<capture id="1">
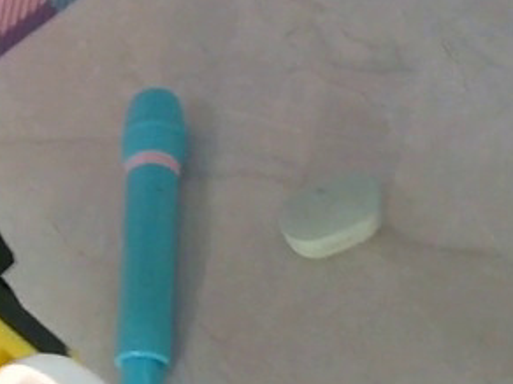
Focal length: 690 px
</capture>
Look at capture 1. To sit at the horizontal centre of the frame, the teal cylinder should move right.
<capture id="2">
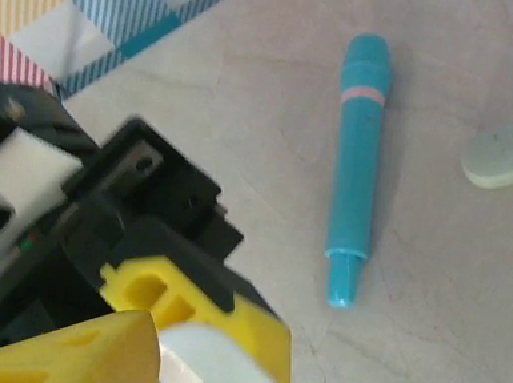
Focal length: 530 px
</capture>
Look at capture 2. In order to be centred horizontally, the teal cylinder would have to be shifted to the left.
